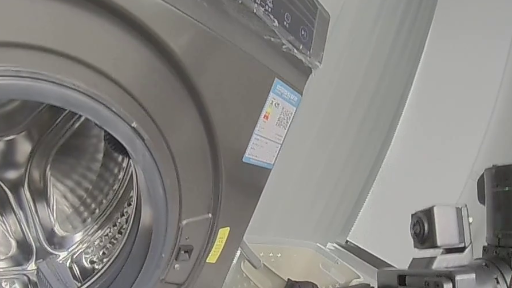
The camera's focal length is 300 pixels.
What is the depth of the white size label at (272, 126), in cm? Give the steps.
Physical size ≈ 11.1 cm
Edge pixels: (256, 165), (289, 86)
Apparent size = √((289 − 256)² + (165 − 86)²) = 86 px
Distance from the camera = focal length × physical size ÷ apparent size = 300 × 11.1 ÷ 86 = 38.7 cm
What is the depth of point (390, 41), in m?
1.67
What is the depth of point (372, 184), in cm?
237.6
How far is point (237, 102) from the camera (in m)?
0.32
